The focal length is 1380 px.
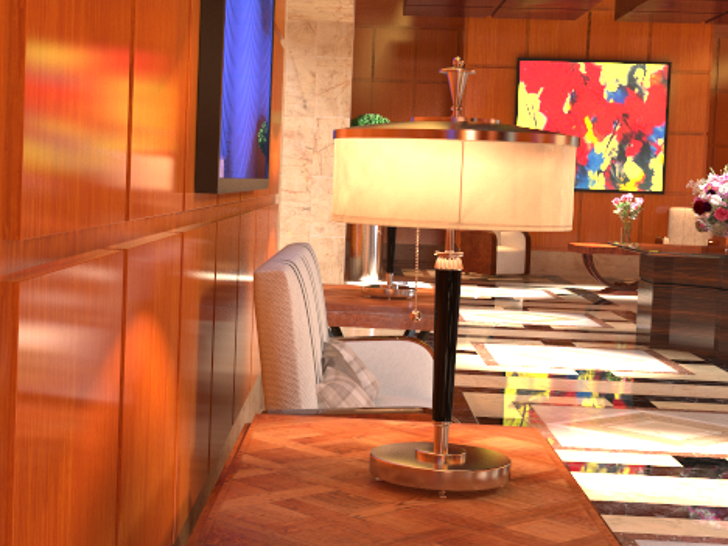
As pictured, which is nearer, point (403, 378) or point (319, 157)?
point (403, 378)

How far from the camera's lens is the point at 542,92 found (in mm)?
18434

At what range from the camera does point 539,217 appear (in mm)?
2452

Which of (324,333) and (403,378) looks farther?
(403,378)

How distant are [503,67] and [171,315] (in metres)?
15.8

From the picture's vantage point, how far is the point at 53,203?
181 centimetres

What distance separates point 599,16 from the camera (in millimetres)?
18439

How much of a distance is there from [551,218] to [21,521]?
116 cm

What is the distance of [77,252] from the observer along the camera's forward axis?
209 cm

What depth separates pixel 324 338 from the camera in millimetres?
4641

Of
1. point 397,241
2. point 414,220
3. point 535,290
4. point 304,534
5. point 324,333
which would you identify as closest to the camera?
point 304,534

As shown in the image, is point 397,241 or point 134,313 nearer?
point 134,313

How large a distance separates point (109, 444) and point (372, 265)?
13.8 metres

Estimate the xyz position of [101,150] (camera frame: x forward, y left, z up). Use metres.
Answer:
(2.14, 0.41, 0.19)

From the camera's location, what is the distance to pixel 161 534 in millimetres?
3045

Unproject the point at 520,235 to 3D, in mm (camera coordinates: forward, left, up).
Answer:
(17945, -1997, 482)

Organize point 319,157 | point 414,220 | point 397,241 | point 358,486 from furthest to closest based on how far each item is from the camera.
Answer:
point 397,241 > point 319,157 > point 358,486 > point 414,220

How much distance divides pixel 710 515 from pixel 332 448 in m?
2.64

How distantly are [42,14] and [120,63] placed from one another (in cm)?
58

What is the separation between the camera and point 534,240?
18.6 meters

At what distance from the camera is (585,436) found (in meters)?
6.67

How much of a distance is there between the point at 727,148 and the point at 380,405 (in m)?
17.0

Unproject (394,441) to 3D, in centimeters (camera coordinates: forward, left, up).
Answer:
(306, -7, -37)
